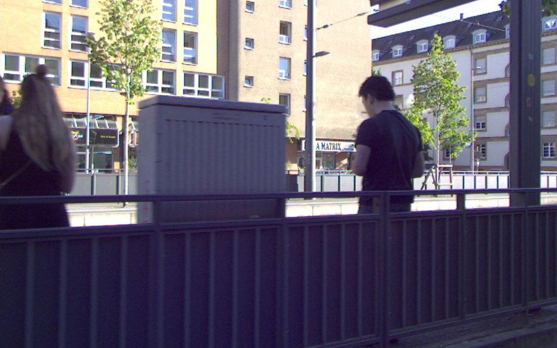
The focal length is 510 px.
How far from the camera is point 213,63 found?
3730 centimetres

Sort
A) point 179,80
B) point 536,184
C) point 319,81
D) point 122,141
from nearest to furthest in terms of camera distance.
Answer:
point 122,141
point 536,184
point 179,80
point 319,81

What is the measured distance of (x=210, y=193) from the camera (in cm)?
261

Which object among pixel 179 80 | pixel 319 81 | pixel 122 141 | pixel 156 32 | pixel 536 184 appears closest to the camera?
pixel 122 141

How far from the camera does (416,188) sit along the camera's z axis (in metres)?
3.33

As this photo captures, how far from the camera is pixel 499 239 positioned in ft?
12.4

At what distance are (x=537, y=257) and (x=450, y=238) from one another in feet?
3.20

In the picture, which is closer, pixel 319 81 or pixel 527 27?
pixel 527 27

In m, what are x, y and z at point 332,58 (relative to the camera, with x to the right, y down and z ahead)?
(4.43, -9.21, 42.49)

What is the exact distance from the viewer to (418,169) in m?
3.35

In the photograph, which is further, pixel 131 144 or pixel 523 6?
pixel 523 6

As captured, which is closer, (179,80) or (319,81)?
(179,80)

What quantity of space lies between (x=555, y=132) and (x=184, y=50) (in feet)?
131

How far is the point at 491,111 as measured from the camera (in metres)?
59.4

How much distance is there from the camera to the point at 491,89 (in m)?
59.3

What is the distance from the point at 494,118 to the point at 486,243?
60183mm

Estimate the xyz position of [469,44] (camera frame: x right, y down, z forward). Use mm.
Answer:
(22223, -14636, 60887)

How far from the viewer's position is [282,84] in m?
39.8

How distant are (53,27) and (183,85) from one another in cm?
1089

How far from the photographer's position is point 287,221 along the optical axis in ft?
9.00

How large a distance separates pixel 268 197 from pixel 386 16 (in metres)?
3.44

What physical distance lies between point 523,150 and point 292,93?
36679 mm

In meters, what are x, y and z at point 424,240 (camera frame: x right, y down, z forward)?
(0.93, 0.41, 3.39)
